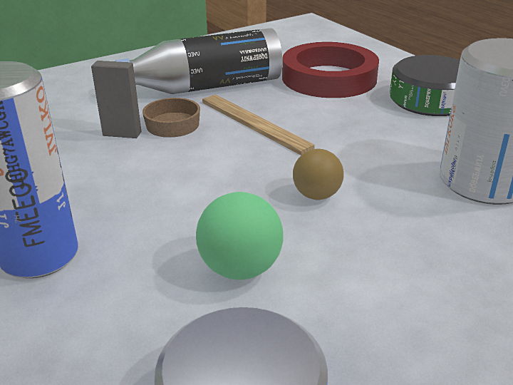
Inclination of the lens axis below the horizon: 33°
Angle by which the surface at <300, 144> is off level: 0°
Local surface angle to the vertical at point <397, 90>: 0°
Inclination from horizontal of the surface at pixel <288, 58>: 0°
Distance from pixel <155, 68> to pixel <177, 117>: 6cm
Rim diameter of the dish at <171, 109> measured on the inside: 5cm
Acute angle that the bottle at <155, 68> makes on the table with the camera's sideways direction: 19°
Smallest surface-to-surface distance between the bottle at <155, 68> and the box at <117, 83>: 6cm
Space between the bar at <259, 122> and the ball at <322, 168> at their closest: 5cm
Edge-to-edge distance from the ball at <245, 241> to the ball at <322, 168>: 6cm
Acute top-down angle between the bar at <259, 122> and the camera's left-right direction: 49°
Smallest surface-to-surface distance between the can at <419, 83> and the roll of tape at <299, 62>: 2cm
